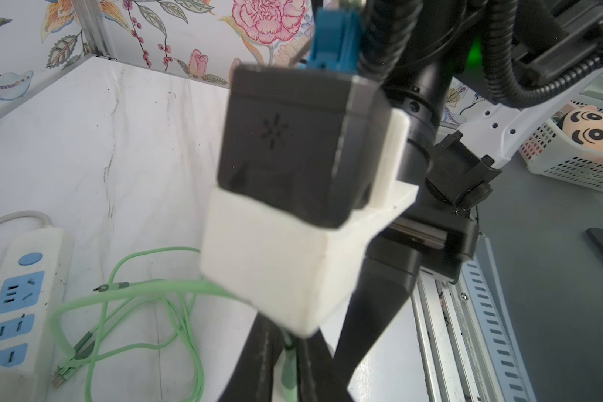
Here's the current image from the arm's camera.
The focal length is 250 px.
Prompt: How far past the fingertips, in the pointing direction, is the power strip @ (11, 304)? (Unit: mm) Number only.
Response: 102

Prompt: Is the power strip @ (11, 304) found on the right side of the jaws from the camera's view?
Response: No

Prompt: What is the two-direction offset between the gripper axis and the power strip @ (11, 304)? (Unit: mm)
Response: left 270; down 130

